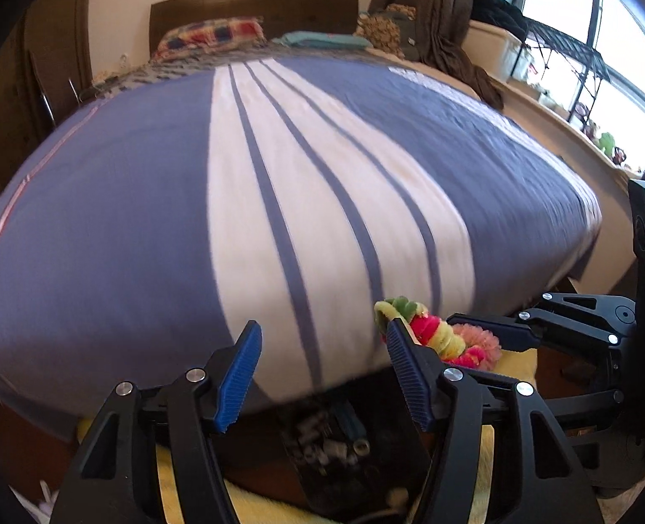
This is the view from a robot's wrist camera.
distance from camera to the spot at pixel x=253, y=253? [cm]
about 16.0 cm
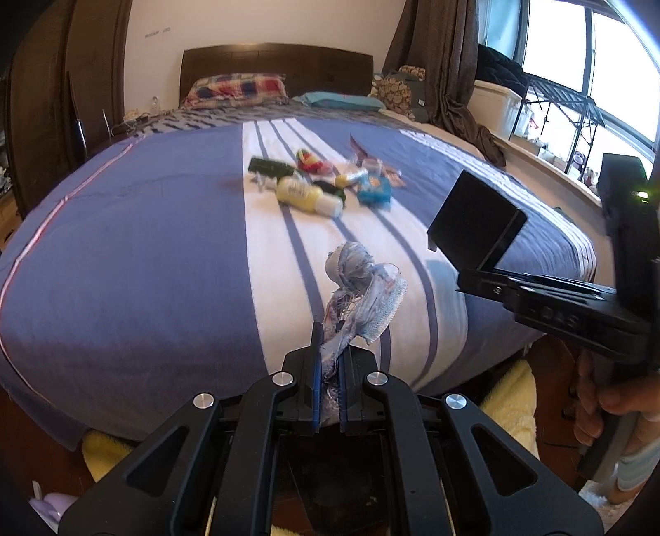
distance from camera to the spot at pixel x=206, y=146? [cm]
about 51.7 cm
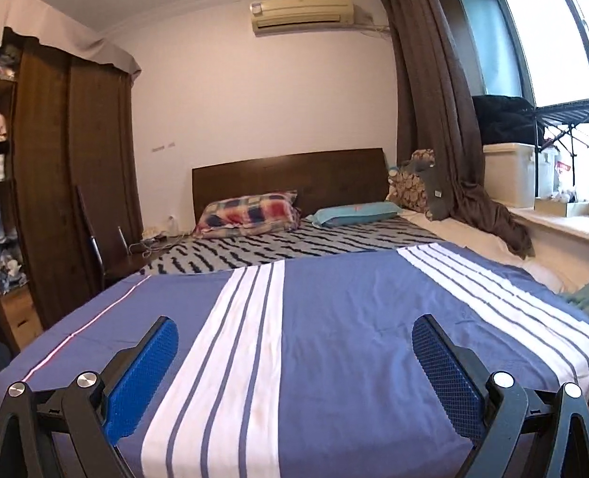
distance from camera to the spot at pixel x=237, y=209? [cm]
about 183.2 cm
